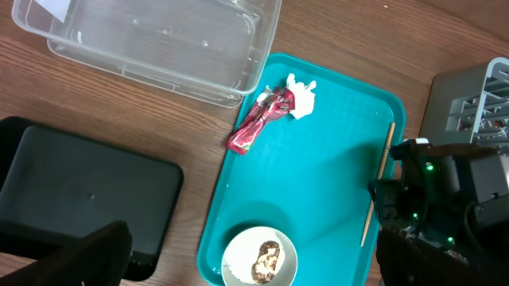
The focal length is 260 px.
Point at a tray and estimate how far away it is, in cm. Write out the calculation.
Location: (292, 187)
Edge pixels: (224, 162), (369, 202)
Size in the image = √((369 − 224)² + (202 − 162)²) = 150 px
True size ≈ 28.2 cm
Depth = focal length × true size / size in the image = 260 × 28.2 / 150 = 48.9 cm
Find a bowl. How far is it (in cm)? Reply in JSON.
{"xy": [241, 253], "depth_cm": 42.7}
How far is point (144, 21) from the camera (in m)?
0.434
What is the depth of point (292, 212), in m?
0.460
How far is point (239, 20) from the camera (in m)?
0.459
